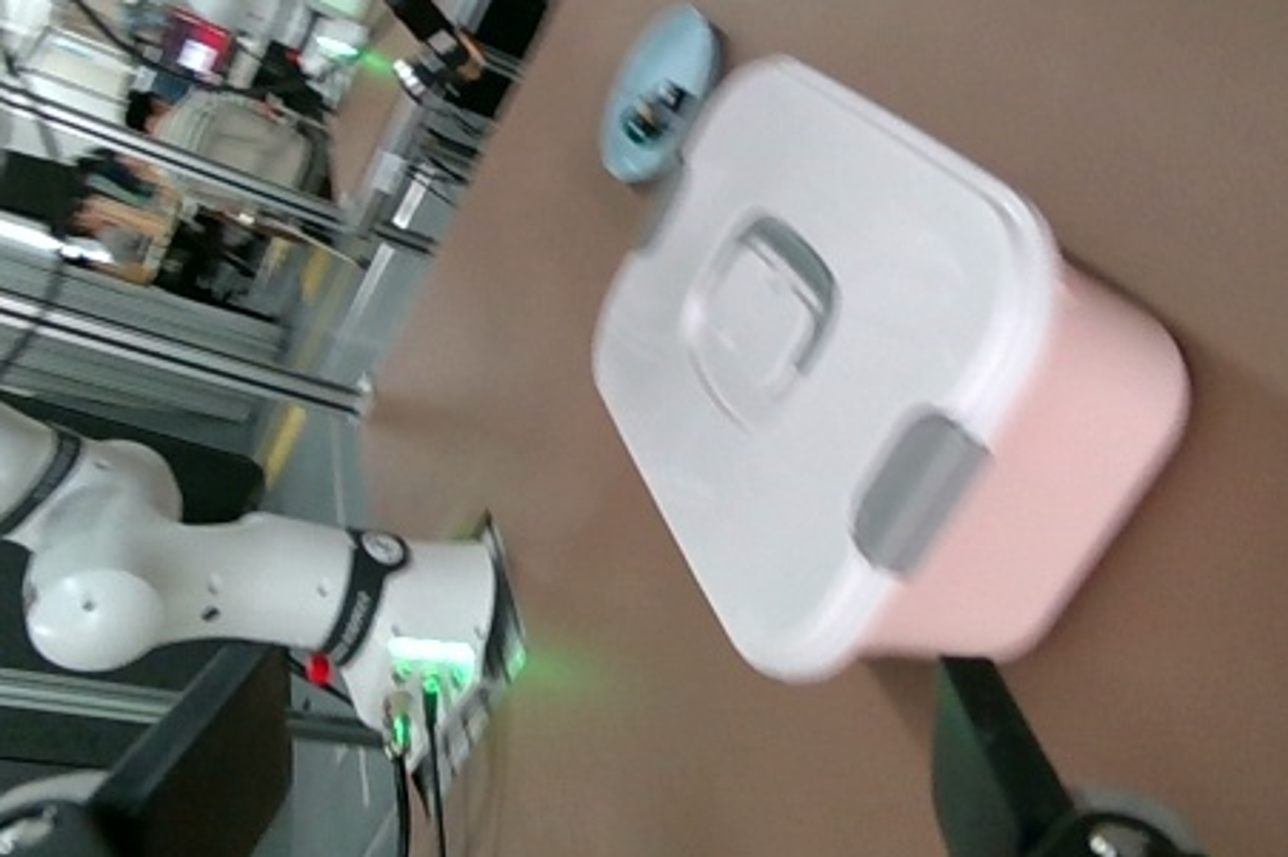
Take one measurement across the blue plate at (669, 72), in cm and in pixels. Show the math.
True span ≈ 18.1 cm
Opposite edges: (619, 179), (696, 13)
Span in the image = √((696 - 619)² + (179 - 13)²) = 183 px
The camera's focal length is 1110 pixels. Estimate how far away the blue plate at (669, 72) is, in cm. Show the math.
Depth = focal length · true span / span in the image = 1110 · 18.1 / 183 = 109.8 cm
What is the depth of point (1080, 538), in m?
0.509
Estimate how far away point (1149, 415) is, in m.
0.490
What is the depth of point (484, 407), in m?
1.256
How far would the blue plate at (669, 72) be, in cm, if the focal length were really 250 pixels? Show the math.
Depth = focal length · true span / span in the image = 250 · 18.1 / 183 = 24.7 cm
